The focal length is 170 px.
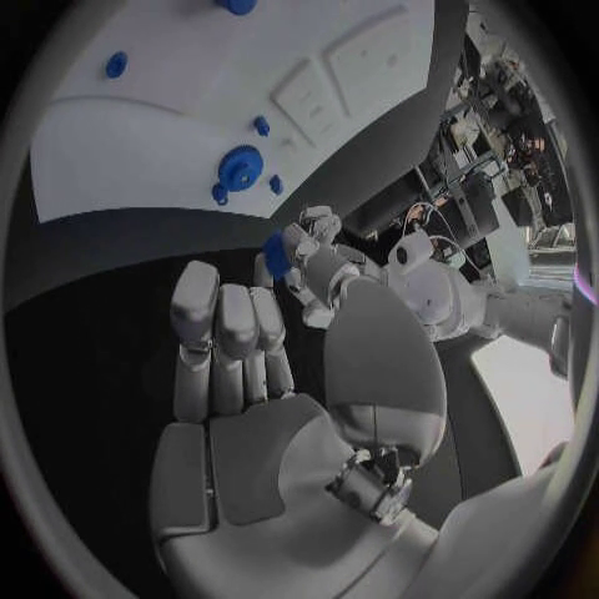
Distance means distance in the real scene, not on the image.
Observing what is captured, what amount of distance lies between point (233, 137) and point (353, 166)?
0.298m

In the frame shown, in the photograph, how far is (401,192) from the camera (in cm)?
112.2

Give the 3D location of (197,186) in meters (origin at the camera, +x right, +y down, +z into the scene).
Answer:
(-0.126, -0.117, 0.179)

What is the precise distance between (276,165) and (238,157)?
7.7 cm

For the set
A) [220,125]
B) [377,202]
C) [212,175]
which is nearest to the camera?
[220,125]

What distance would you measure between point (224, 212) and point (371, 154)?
1.099 feet

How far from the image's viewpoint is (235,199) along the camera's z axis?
248 millimetres

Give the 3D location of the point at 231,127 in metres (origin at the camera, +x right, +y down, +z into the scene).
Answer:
(-0.067, -0.145, 0.136)

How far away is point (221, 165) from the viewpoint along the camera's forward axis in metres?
0.168

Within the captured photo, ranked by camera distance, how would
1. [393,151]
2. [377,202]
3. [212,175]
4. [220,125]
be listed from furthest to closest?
[377,202], [393,151], [212,175], [220,125]

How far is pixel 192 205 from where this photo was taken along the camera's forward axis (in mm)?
202

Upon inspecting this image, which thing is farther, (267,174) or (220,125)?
(267,174)

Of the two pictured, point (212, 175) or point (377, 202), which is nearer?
point (212, 175)

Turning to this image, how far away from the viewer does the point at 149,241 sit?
206 millimetres

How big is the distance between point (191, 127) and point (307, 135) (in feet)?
0.484

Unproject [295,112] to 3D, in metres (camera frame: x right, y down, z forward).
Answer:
(0.000, -0.169, 0.147)

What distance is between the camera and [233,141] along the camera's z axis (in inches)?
6.02

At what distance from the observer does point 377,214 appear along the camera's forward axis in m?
1.302

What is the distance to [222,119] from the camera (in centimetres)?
12.1

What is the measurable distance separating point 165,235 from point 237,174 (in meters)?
0.156

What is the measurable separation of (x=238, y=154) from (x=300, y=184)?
6.62 inches

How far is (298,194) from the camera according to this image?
34.9 cm

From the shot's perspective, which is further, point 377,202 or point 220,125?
point 377,202
